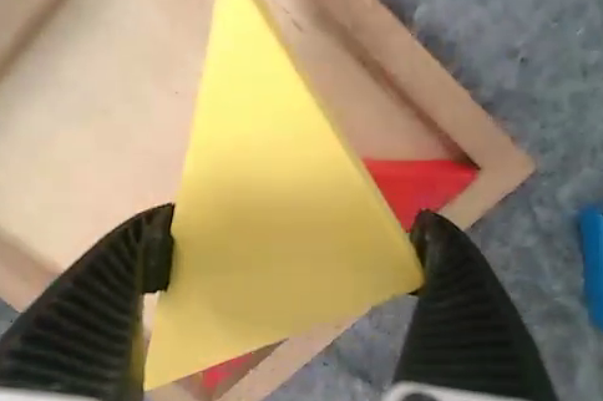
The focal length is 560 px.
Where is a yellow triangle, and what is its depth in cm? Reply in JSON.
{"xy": [292, 244], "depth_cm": 11.2}
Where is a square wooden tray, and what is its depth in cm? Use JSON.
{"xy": [42, 132], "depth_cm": 14.1}
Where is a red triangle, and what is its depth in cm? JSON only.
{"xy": [414, 186], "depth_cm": 14.0}
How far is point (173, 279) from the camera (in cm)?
12.3
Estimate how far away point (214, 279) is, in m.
0.120
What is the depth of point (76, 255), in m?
0.152
